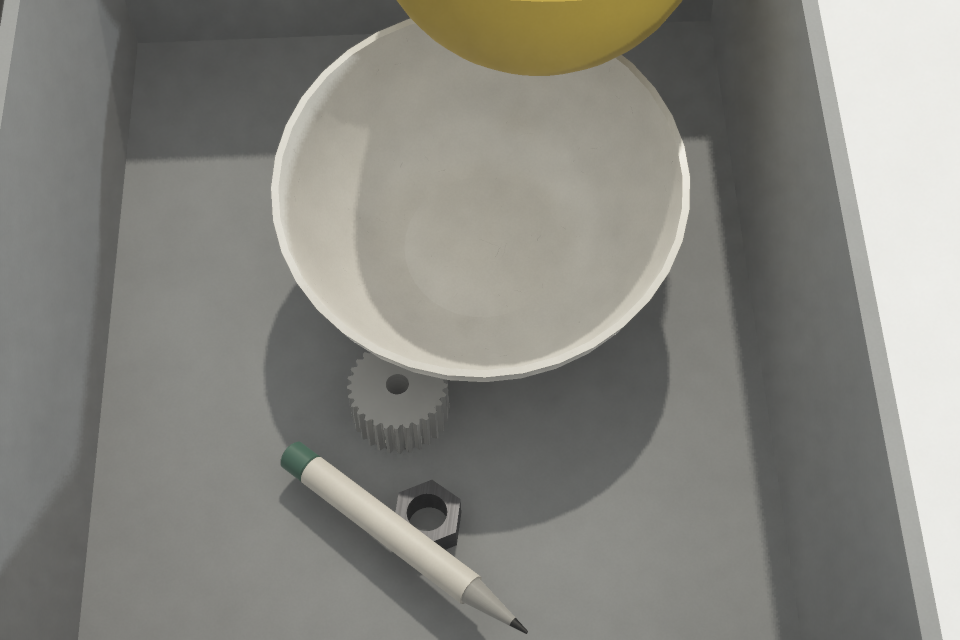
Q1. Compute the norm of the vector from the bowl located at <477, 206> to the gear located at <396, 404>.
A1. 10.6 centimeters.

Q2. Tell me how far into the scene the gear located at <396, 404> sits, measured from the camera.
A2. 65.6 centimeters.

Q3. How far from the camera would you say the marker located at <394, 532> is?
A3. 62.3 centimeters.

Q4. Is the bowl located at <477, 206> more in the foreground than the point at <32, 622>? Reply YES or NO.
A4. NO.

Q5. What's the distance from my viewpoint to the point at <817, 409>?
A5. 57.8 centimeters.

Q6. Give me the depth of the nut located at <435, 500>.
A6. 64.9 centimeters.

